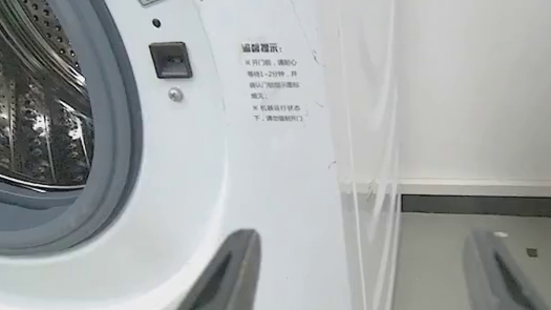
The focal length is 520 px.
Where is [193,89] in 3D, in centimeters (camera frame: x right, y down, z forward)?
(-4.9, -3.9, 33.8)

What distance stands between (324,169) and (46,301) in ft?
1.07

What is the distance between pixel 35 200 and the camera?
53.1 cm

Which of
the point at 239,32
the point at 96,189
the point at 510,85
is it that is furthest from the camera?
the point at 510,85

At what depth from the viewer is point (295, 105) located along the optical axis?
30.2cm

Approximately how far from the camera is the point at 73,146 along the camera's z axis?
0.62 meters

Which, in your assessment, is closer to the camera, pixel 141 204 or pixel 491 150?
pixel 141 204

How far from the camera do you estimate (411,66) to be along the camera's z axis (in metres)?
0.80

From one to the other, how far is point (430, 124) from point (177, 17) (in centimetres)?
60.8

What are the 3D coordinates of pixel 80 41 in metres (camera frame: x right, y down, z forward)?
(-0.115, -0.067, 0.339)

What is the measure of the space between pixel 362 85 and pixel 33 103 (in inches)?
15.90

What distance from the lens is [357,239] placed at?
0.39m

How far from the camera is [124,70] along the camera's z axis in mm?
349

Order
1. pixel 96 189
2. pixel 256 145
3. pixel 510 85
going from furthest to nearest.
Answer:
1. pixel 510 85
2. pixel 96 189
3. pixel 256 145

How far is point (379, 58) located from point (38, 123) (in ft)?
1.27

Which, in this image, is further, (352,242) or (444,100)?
(444,100)

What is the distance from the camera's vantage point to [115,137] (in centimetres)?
37.3

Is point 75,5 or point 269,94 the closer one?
point 269,94

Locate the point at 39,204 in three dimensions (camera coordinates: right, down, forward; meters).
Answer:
(-0.224, 0.049, 0.530)

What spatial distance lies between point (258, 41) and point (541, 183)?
0.71 meters

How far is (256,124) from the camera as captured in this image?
1.032 feet

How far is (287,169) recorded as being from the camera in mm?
325

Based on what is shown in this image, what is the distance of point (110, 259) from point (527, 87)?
633 millimetres
